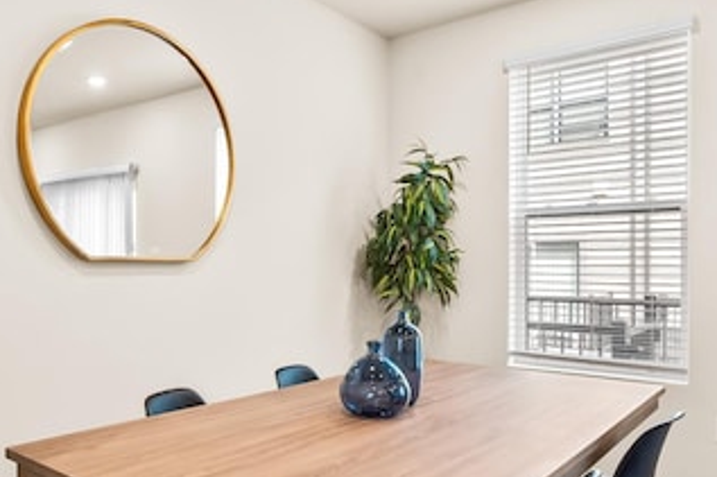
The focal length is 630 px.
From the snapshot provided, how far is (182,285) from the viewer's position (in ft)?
9.35

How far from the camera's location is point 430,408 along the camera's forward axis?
2054 mm

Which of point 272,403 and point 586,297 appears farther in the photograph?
point 586,297

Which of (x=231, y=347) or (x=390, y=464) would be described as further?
(x=231, y=347)

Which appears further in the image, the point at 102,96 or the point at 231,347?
the point at 231,347

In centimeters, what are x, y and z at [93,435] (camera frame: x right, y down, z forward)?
(-73, 54, 159)

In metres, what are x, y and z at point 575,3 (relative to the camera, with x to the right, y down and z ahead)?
(1.13, -1.23, 3.81)

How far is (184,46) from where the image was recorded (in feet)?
9.72

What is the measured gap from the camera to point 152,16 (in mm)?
2826

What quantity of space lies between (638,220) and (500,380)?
1.48 m

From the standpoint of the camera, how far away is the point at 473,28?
412cm

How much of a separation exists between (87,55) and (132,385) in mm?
1368

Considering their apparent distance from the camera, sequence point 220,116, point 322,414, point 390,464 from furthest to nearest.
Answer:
point 220,116, point 322,414, point 390,464

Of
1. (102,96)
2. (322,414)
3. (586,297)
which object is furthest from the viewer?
(586,297)

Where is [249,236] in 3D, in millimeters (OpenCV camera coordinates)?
(-578, -1, 3258)

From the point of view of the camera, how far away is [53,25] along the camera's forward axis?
2413 millimetres

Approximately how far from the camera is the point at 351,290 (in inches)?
158

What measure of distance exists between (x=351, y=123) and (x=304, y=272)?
3.41ft

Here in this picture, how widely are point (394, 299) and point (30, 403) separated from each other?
244 centimetres

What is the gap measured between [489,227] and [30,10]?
2705mm

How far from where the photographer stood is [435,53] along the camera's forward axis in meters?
4.27

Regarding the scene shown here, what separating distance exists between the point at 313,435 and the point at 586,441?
0.71m

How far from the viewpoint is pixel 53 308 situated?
90.9 inches
